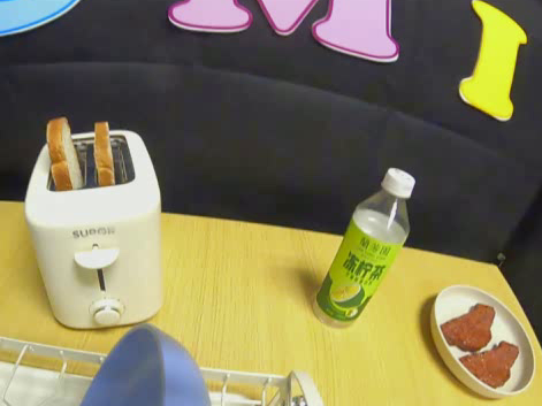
**From where the camera stands, is the surface at (90, 306) or the tabletop located at (239, 290) closer?**
The nearer one is the surface at (90, 306).

**Of the two, the capped bottle located at (363, 255) and the white toaster located at (94, 238), which one is farther back?**
The capped bottle is the farther one.

**Need depth of the surface at (315, 102) from the camera. A rough figure will do.**
Estimated at 587 mm.

**Estimate how far from the lens the surface at (86, 96) is. A rough figure will do.**
I'd say 508 mm.

**Please determine how far apart the surface at (60, 239) and the capped bottle located at (363, 255) are. A rough figure will do.**
Somewhere around 289 mm.

**what depth is the surface at (56, 121) at
A rough figure will do.**
That's 344 mm.

